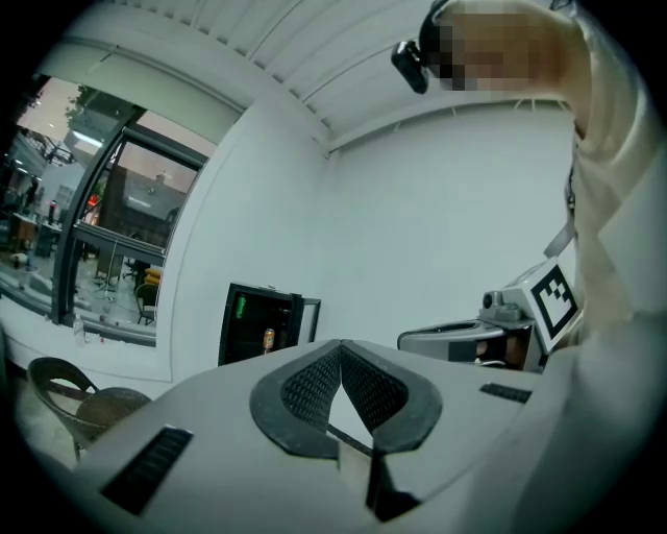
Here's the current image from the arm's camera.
1. What is the distance between the camera and the spot at pixel (440, 210)? I need it in centimeters.
88.6 cm.
2. Depth of the spot at pixel (337, 259) from the viewer? I need it in centimeters.
125.3 cm.
3. For my depth test, please say which of the spot at pixel (371, 198) and the spot at pixel (321, 394) is the farther object.
The spot at pixel (371, 198).
4. Tell me how much more distant the spot at pixel (276, 200) is than the spot at pixel (416, 201). I need it in centimeters.
23.8 cm.
5. distance from camera to the spot at pixel (406, 266)? I need it in centimeters.
93.3 cm.
